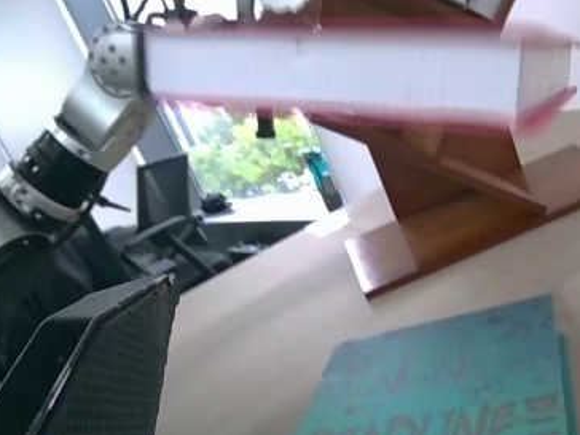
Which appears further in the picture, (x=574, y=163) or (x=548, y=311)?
(x=574, y=163)

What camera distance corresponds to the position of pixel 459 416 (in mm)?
319

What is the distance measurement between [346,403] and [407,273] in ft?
0.651

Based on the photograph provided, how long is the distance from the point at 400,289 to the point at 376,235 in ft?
0.462

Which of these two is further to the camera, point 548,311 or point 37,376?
point 548,311

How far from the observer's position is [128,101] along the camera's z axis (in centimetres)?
45.9

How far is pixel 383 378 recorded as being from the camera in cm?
38.5

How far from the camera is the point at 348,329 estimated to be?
518 millimetres

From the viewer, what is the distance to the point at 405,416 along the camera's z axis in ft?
1.117

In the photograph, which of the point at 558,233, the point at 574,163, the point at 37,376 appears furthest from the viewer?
the point at 574,163

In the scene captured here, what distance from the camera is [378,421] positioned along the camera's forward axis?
35.0cm

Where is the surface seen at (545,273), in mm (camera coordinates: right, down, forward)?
(191, 42, 457)

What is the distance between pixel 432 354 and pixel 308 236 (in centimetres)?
42.8

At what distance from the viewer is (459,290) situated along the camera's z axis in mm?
495

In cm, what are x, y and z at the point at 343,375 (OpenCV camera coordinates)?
(3.5, 10.3, 41.0)

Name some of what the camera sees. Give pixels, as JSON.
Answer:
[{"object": "book", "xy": [348, 69]}, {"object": "bookshelf", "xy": [489, 206]}]

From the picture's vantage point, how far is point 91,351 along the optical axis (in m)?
0.073

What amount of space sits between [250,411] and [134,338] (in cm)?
40.3
